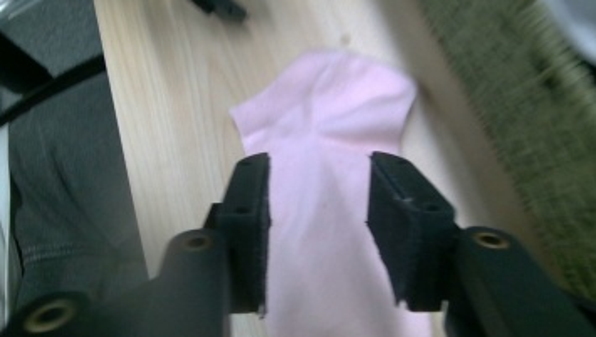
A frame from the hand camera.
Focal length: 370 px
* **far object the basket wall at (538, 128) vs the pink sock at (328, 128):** pink sock
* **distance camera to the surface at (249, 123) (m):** 0.208
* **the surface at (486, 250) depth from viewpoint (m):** 0.068
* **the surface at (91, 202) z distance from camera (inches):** 12.9
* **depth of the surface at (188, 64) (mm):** 226
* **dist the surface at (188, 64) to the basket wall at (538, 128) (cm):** 18.8
